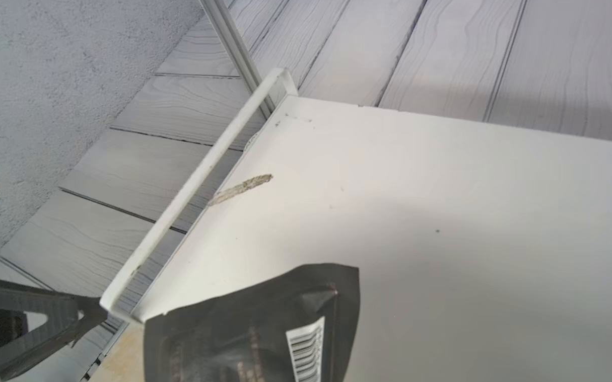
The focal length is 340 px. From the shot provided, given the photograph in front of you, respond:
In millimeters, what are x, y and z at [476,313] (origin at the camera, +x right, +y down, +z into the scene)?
(79, 53, 146)

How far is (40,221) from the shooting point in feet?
1.950

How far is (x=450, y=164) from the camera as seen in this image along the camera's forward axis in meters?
0.200

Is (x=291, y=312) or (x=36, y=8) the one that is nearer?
(x=291, y=312)

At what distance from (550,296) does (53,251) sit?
705 mm

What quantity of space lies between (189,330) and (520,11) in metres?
0.514

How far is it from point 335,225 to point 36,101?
582 mm

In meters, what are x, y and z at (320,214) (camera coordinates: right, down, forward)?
(0.009, 0.015, 0.210)

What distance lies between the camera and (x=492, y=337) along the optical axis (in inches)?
5.44

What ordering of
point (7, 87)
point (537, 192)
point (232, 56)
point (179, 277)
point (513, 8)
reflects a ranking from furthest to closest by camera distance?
point (232, 56) > point (7, 87) > point (513, 8) > point (179, 277) > point (537, 192)

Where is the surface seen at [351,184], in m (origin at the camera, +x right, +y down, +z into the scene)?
(0.029, -0.002, 0.215)

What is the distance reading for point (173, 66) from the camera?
2.306ft

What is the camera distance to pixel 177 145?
2.298ft

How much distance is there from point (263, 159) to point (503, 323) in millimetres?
184

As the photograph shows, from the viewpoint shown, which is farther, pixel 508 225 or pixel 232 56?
pixel 232 56

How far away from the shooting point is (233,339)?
0.108m

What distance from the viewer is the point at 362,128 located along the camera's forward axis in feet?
0.790

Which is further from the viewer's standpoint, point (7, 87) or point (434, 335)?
point (7, 87)

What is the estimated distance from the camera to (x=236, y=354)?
10.6 cm

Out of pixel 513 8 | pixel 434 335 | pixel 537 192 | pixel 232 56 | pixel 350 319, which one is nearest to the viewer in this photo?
pixel 350 319

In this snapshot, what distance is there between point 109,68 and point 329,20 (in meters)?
0.384

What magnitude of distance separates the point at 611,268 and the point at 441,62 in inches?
17.82

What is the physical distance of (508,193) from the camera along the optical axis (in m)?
0.176
